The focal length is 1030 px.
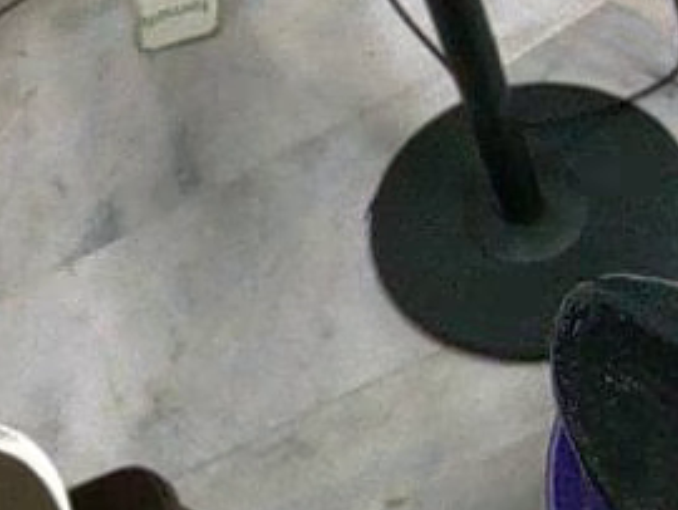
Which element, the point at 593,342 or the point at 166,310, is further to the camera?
the point at 166,310

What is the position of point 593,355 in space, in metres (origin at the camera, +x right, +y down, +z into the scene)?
(0.024, 0.010, 0.102)

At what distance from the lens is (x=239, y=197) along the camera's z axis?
41.47 inches

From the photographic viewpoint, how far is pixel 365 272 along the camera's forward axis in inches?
38.41

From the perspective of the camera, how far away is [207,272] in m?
1.023

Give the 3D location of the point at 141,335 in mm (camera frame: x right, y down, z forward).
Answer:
(-200, 82, 1013)

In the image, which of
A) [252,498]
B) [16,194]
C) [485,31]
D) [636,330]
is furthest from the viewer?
[16,194]

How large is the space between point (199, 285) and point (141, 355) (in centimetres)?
9.1

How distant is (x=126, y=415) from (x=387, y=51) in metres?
0.460

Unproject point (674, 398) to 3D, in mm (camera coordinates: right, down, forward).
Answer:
(27, 12, 88)

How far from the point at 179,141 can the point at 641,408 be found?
104.5 centimetres

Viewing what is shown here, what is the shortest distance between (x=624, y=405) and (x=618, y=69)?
3.099 ft

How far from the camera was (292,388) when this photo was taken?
3.098 ft

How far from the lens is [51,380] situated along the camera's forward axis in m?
1.015

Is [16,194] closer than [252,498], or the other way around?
[252,498]

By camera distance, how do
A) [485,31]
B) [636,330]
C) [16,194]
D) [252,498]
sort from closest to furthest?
1. [636,330]
2. [485,31]
3. [252,498]
4. [16,194]

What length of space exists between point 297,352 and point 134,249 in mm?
225

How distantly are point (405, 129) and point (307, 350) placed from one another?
0.246 metres

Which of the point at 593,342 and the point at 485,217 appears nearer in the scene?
the point at 593,342

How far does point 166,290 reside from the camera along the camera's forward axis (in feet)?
3.370

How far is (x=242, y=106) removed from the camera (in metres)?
1.105

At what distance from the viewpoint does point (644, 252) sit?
893 millimetres

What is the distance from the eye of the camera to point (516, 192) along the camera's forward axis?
89.2cm
